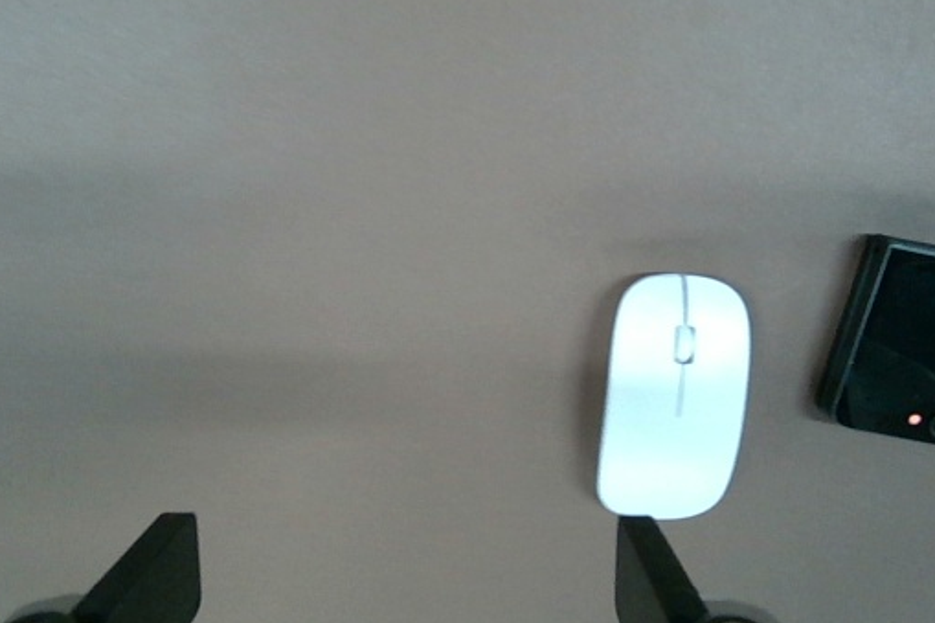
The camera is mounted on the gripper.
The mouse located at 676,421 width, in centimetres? About 5.9 centimetres, judging by the image.
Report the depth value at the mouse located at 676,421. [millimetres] Depth: 296 millimetres.
